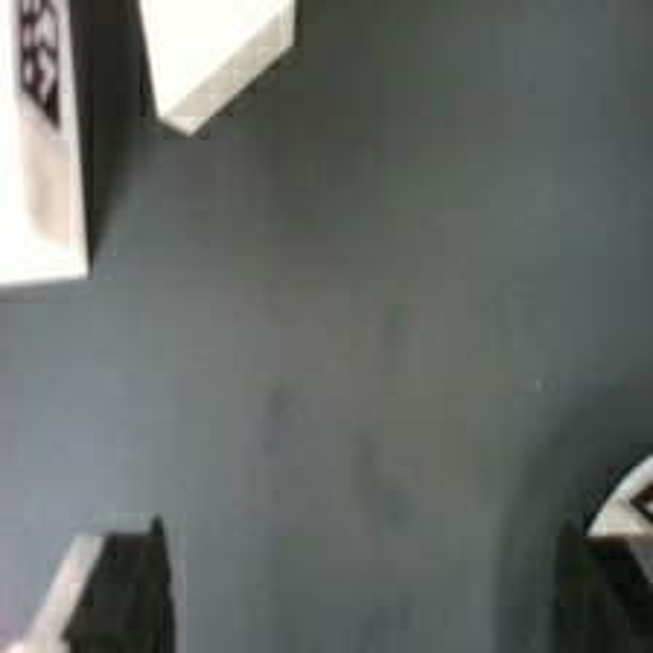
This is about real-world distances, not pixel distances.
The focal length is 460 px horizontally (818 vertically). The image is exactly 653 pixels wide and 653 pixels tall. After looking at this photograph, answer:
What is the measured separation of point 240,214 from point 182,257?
0.77 inches

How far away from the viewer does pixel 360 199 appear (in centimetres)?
14.7

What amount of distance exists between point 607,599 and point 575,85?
0.366 feet

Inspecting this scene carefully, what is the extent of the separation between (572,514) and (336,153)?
0.111m

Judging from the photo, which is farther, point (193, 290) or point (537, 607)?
point (537, 607)

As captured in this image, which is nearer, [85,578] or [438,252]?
[85,578]

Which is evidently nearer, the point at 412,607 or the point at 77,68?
the point at 77,68

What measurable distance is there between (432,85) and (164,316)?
9.3cm

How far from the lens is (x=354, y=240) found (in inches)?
5.83

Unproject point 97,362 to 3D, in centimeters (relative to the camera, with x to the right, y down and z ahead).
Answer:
(-7.2, 0.7, 14.3)

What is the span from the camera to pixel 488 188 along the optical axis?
15.1 cm

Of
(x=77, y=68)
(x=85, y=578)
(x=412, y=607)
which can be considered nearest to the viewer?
(x=85, y=578)

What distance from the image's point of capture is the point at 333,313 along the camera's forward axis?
0.490 ft

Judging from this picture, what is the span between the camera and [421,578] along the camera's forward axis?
0.161 meters

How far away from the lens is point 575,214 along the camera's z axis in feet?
0.509

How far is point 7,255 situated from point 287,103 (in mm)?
78

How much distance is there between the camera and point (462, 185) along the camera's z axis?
0.150m

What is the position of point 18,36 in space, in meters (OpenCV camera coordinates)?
(-0.073, -0.038, 0.108)

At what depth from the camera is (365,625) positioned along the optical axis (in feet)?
0.528

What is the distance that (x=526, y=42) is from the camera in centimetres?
14.8

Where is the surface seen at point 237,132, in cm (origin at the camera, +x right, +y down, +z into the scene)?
(-2.9, -3.2, 14.1)

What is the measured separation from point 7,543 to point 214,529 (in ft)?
0.210

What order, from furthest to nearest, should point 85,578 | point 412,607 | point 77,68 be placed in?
point 412,607, point 77,68, point 85,578
